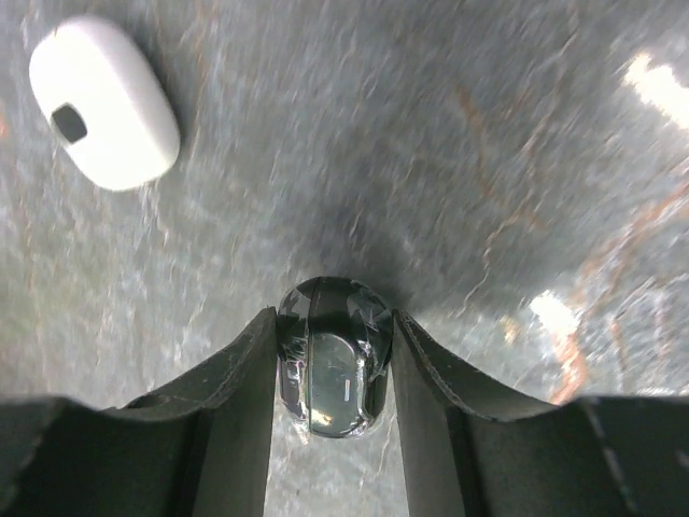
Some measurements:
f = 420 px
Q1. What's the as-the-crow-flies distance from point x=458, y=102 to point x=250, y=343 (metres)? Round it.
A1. Approximately 0.08 metres.

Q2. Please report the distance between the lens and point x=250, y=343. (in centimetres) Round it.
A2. Approximately 11 centimetres.

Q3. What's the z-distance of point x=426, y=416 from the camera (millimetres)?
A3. Approximately 78 millimetres.

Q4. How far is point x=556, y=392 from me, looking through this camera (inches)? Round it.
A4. Approximately 6 inches.

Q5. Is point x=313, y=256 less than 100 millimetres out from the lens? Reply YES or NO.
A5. NO.

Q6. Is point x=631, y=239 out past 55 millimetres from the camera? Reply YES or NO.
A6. YES.

